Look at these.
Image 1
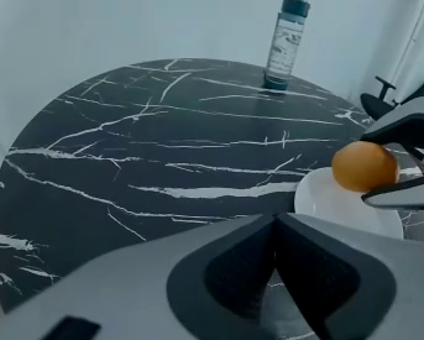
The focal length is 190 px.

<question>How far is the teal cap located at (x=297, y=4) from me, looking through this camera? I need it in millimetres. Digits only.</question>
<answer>284</answer>
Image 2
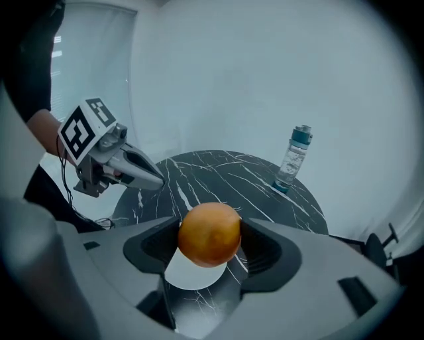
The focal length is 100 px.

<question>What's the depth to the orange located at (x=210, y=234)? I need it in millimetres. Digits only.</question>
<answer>67</answer>
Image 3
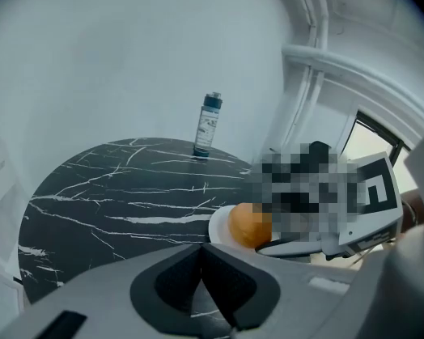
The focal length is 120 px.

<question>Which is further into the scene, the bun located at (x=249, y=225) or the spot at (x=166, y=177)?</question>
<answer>spot at (x=166, y=177)</answer>
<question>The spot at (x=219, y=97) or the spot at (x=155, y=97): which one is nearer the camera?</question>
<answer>spot at (x=219, y=97)</answer>
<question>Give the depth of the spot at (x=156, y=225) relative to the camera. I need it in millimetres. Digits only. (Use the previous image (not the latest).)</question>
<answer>61</answer>
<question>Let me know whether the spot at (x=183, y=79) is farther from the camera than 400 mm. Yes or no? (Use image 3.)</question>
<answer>Yes.</answer>
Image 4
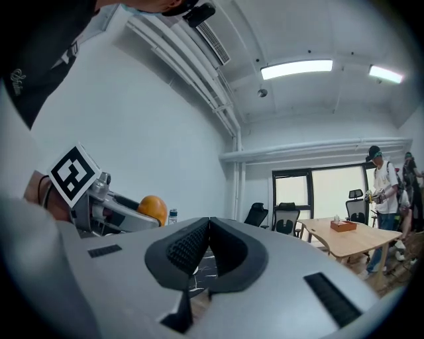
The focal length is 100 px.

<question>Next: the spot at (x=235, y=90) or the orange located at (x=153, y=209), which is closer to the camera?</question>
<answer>orange located at (x=153, y=209)</answer>
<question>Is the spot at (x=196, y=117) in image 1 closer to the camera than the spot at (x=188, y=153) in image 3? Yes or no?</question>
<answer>Yes.</answer>
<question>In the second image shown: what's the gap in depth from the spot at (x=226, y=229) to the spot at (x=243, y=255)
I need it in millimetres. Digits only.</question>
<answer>107</answer>
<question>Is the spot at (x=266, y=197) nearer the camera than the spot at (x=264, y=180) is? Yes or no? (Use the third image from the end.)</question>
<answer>Yes.</answer>
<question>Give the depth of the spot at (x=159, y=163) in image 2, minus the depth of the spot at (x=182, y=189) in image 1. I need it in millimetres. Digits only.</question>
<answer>271</answer>
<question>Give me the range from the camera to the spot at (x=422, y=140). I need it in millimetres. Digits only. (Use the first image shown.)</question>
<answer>119</answer>
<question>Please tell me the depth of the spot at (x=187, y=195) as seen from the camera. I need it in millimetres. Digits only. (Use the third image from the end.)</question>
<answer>332</answer>
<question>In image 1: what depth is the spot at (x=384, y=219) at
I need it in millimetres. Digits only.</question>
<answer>183</answer>
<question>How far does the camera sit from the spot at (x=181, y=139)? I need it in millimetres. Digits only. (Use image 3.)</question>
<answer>854</answer>
